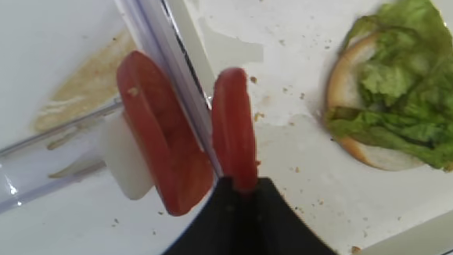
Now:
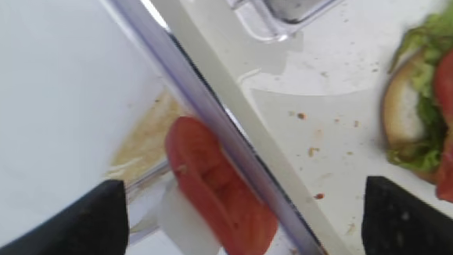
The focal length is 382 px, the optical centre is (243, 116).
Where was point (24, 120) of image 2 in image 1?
out of view
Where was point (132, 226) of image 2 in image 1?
[60, 170]
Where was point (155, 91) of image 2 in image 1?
[113, 27]
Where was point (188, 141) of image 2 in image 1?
[142, 71]
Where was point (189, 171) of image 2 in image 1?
[139, 97]
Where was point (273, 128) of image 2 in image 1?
hidden
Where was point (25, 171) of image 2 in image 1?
out of view
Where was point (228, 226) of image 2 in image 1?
[169, 162]
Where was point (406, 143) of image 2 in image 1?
[345, 117]
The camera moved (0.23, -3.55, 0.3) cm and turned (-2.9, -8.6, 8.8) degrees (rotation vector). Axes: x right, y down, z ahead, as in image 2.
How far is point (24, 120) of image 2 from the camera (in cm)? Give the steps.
In image 1: out of view, so can't triangulate
Estimated depth ≈ 20.6 cm
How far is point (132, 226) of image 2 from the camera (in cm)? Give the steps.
In image 1: (60, 170)
Lens distortion: small
Without the rotation = (60, 170) rotated by (2.9, 8.6, -8.8) degrees = (135, 169)
Shift in y = 169 - 226 = -57 px
Pixels from centre = 169 - 116 = 53 px
Depth = (focal length · move down - pixels from centre · move ahead) / shift = (382 · (-3.55) - 53 · 0.3) / (-57) = (-1356.1 - 15.9) / (-57) = -1372 / (-57) = 24.1 cm
